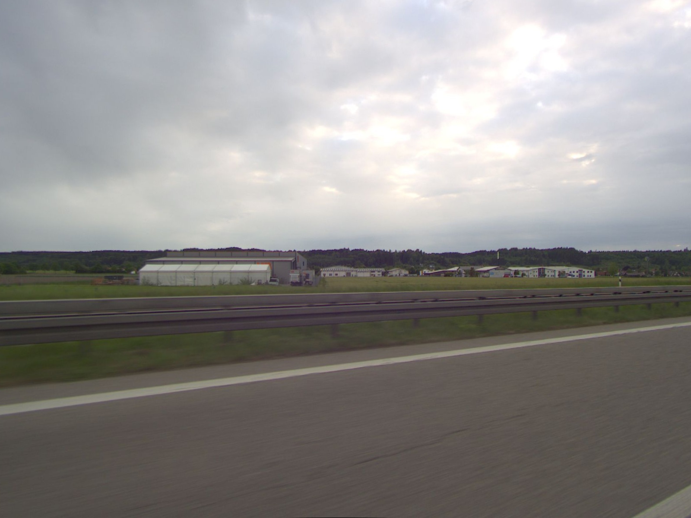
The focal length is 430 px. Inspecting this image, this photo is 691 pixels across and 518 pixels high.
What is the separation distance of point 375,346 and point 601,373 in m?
3.41

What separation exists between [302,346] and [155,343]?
235 centimetres

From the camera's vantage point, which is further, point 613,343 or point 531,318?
point 531,318

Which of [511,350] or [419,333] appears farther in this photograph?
[419,333]

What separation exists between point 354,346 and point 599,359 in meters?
3.97

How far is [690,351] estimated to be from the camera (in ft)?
25.4

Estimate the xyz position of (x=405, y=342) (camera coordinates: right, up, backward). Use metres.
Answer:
(1.10, -1.47, -7.84)

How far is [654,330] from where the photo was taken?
404 inches

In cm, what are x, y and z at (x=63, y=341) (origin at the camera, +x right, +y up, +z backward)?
(-368, -104, -551)

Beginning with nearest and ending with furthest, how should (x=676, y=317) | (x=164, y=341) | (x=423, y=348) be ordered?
(x=164, y=341), (x=423, y=348), (x=676, y=317)

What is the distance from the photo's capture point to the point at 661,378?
5.79m

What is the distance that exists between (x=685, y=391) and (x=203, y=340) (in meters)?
6.83

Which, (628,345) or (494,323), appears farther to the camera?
(494,323)

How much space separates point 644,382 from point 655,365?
1.35 metres

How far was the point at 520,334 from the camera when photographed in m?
9.31

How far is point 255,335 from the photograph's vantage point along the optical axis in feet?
25.0

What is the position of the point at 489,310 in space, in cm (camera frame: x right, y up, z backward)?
(328, -112, -969)

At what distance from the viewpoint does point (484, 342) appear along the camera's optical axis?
26.7 feet

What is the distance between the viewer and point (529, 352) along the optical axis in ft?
23.9

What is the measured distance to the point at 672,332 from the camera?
1001 cm

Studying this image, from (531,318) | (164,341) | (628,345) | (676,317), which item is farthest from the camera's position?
(676,317)

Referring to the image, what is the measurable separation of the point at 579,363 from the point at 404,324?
3.79 m

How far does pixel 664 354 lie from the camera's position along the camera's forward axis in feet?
24.5
